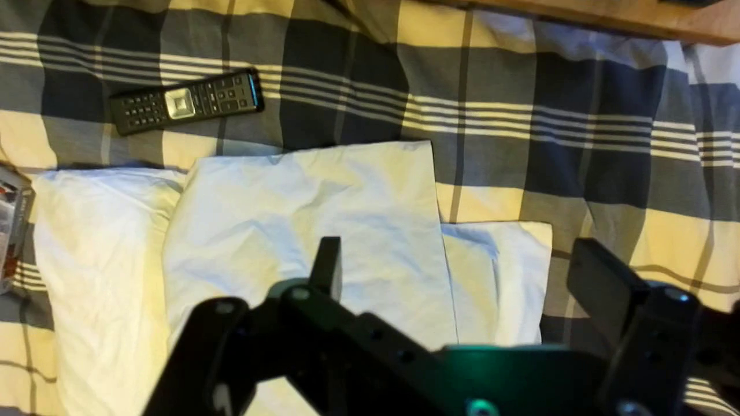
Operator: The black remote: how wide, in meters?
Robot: About 0.046 m.
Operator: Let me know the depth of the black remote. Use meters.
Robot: Maybe 0.515 m.
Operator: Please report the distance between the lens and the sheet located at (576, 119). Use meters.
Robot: 0.469 m or so.
